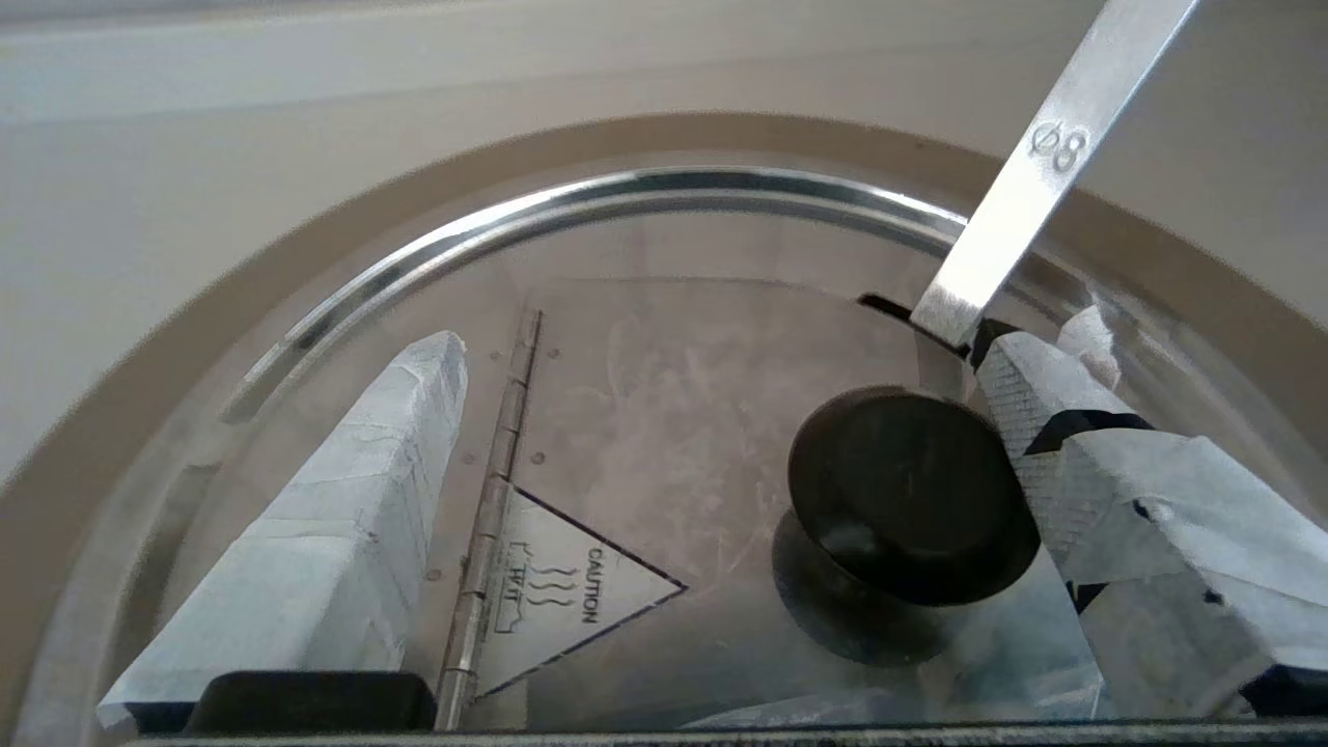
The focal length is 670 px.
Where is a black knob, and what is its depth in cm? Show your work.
Pixel: (913, 494)
Edge pixels: (859, 389), (954, 605)
Apparent span = √((954 - 859)² + (605 - 389)²) = 236 px
Physical span ≈ 4.1 cm
Depth = focal length × physical span / apparent span = 670 × 4.1 / 236 = 11.6 cm
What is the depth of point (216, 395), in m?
0.151
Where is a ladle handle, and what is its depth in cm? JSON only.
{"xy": [1047, 176], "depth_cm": 14.3}
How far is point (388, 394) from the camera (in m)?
0.101
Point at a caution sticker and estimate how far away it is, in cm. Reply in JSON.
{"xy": [565, 591], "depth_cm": 12.8}
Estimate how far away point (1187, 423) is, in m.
0.145
